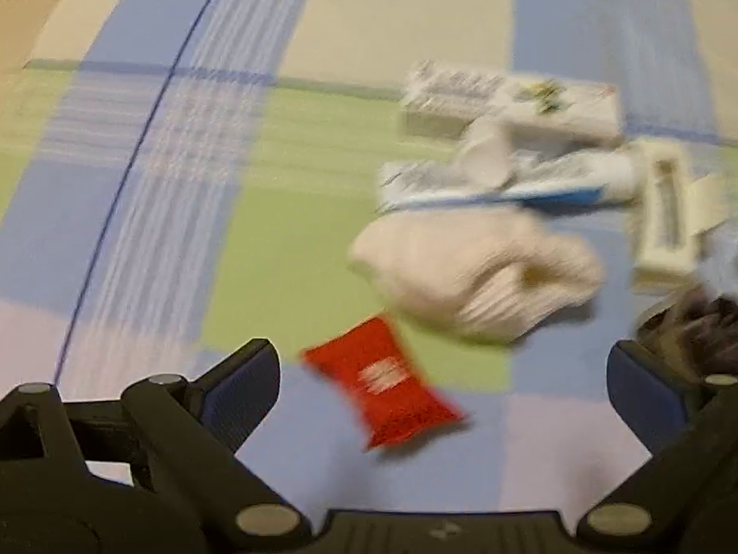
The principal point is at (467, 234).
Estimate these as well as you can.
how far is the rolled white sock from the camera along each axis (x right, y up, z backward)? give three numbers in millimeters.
(13, -26, -244)
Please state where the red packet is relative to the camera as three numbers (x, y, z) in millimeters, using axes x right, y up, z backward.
(-25, -79, -236)
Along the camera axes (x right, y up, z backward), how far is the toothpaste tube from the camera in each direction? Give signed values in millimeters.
(34, 6, -301)
